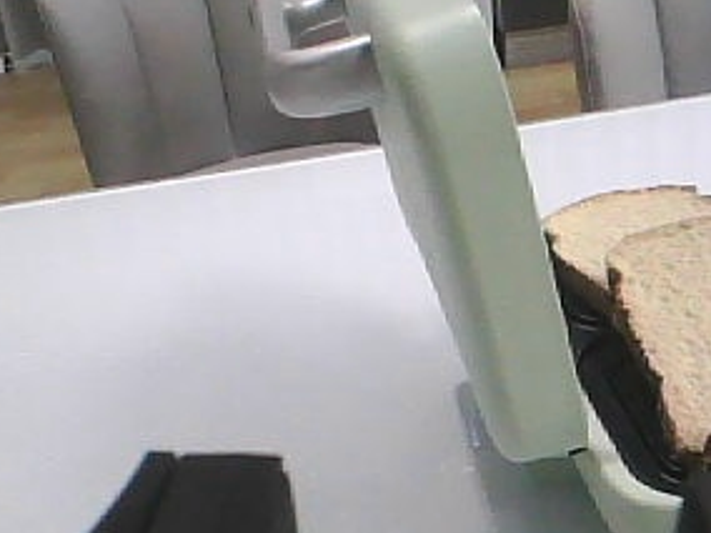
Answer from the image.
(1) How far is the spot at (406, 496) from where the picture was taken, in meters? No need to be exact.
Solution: 0.55 meters
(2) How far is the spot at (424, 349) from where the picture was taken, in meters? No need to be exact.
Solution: 0.67 meters
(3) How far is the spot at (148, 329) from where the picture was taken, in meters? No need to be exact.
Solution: 0.73 meters
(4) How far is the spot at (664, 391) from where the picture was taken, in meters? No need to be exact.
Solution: 0.46 meters
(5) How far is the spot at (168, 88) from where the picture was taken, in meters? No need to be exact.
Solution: 1.73 meters
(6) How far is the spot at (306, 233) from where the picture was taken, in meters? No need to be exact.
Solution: 0.83 meters
